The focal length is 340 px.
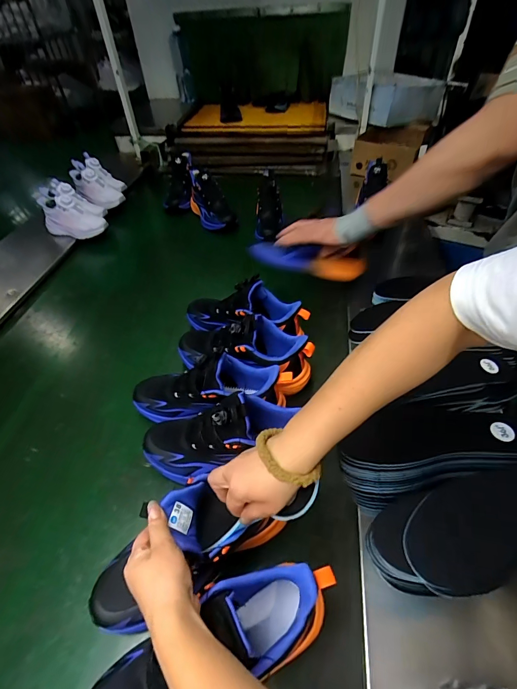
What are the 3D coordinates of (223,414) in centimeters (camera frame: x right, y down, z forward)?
(-4.5, 9.1, 44.3)

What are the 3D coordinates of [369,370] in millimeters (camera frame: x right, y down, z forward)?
(95, 22, 292)

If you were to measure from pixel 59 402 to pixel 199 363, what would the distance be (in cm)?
31.0

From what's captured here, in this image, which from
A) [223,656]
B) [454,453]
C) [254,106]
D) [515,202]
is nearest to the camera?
[223,656]

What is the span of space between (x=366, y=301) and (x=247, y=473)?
0.602 m

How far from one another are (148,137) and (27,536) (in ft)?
4.541

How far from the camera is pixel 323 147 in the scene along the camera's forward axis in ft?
4.147

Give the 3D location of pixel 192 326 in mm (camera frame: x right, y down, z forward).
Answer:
(-142, -40, 727)

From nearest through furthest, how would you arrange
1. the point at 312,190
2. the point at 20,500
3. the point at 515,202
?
the point at 20,500
the point at 515,202
the point at 312,190

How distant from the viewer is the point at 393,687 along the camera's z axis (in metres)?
0.418

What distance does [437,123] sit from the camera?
108.6 centimetres

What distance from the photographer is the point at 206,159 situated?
4.572 feet

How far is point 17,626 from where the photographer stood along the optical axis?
1.347 ft

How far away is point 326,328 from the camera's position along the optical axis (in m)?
0.748

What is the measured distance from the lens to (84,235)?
98.5 cm

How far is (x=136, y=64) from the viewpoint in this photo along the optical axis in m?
1.534

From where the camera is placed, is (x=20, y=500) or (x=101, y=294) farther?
(x=101, y=294)

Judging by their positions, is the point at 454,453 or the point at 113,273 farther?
the point at 113,273

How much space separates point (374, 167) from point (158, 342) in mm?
725

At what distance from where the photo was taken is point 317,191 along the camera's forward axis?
49.97 inches

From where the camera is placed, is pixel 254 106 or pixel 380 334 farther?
pixel 254 106

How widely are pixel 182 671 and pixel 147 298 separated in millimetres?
749

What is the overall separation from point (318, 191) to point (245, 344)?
0.938 meters
